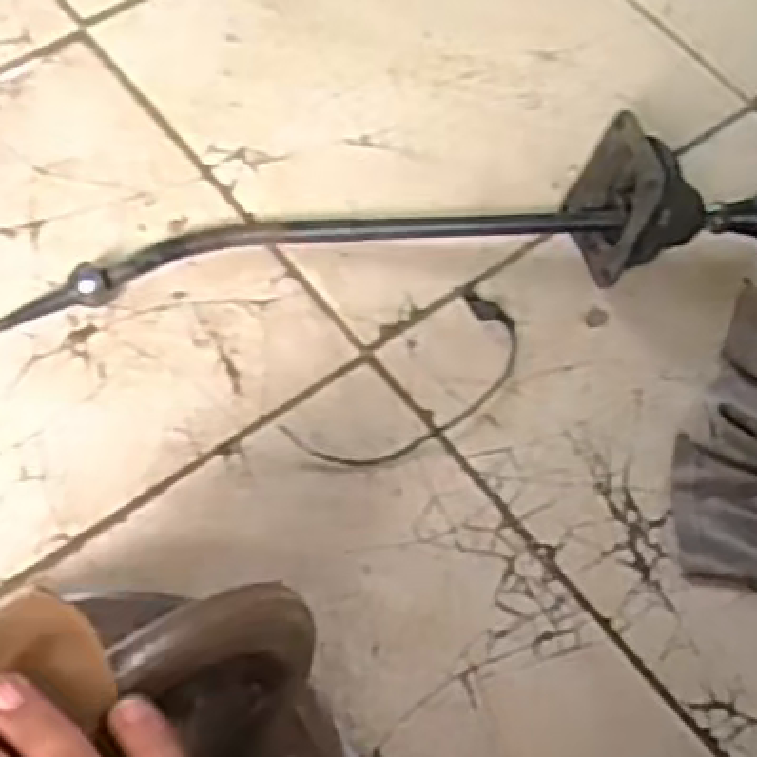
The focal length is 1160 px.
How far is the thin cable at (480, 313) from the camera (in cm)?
83.8
